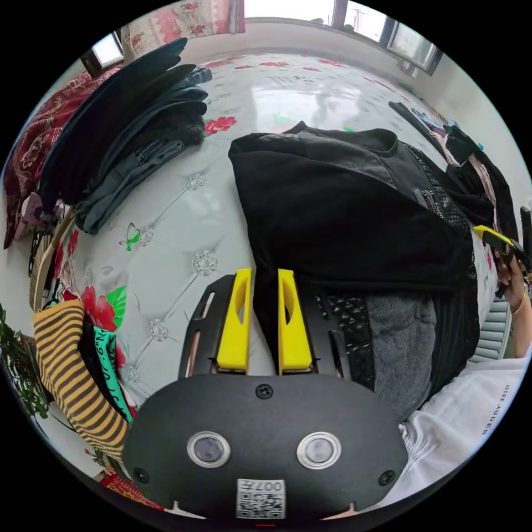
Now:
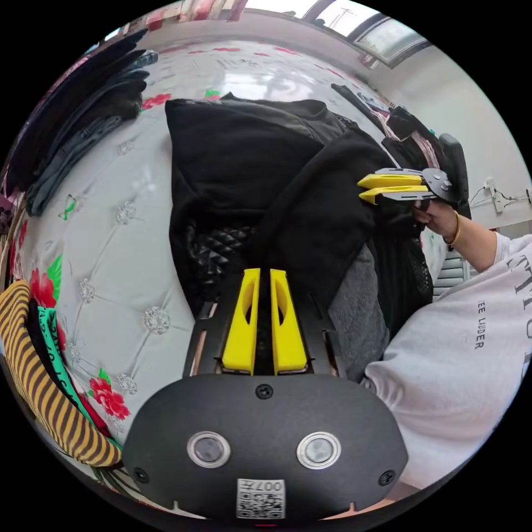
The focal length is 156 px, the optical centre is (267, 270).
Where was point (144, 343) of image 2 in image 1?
hidden
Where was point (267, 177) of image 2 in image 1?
[358, 241]
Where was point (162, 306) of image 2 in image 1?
hidden
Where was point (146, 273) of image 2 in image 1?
hidden
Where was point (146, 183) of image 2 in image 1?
[226, 231]
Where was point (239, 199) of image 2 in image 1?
[332, 269]
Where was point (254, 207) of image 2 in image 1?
[345, 278]
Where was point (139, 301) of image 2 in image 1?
hidden
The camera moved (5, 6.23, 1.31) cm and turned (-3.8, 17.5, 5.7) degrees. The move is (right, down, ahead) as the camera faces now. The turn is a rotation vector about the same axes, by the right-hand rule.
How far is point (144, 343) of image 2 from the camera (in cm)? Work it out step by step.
Same point in image 1: hidden, so can't triangulate
Depth by eye ≈ 13.9 cm
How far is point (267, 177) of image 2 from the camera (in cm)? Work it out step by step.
Same point in image 1: (358, 241)
Lens distortion: too large to triangulate
Depth by eye ≈ 17.5 cm
